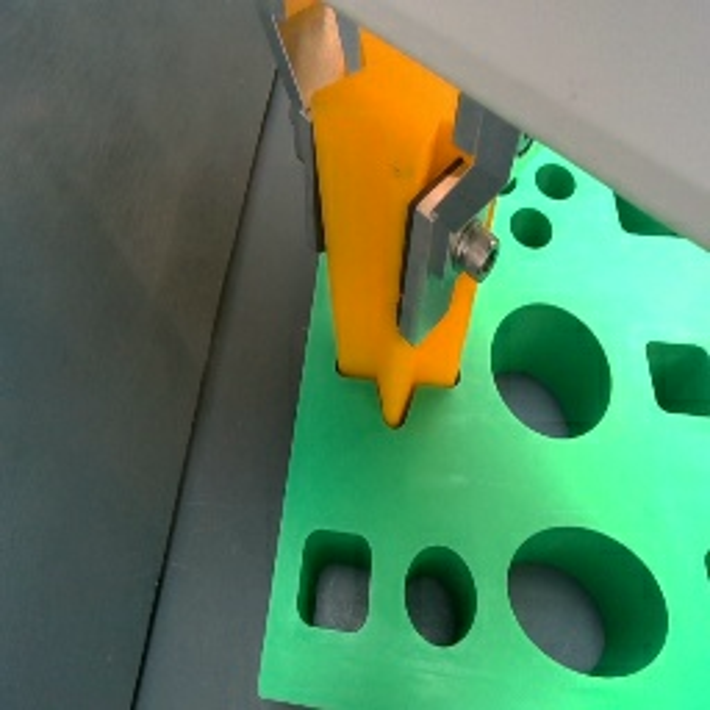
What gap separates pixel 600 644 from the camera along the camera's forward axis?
18.4 centimetres

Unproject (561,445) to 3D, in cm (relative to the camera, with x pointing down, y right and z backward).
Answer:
(2.5, 8.3, -16.7)

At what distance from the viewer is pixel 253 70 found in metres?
0.346

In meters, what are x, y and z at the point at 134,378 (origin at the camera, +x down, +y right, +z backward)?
(0.008, -0.110, -0.224)

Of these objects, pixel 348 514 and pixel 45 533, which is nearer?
pixel 348 514

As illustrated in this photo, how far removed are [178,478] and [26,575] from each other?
0.071m

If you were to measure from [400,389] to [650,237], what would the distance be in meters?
0.140

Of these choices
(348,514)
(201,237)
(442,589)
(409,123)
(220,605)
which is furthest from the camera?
(201,237)

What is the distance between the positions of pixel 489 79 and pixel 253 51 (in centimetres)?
33.5

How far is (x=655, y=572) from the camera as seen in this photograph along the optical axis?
148mm

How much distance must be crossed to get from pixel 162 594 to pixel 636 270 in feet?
0.834

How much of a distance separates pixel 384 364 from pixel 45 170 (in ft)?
0.612

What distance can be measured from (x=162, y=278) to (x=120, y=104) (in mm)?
83

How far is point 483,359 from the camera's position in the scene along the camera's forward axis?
0.184 meters

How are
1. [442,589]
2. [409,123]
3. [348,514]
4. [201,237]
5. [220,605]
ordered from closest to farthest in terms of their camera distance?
[409,123] < [348,514] < [442,589] < [220,605] < [201,237]

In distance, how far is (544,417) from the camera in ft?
0.743

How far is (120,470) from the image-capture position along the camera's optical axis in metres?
0.209

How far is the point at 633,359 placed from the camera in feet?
0.591

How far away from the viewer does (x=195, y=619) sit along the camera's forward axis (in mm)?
209

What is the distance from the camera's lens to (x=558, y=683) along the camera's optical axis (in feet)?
0.461

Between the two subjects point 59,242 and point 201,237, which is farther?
point 201,237

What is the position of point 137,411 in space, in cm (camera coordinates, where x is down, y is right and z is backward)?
(2.1, -10.7, -22.1)

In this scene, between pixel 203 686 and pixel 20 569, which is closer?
pixel 20 569
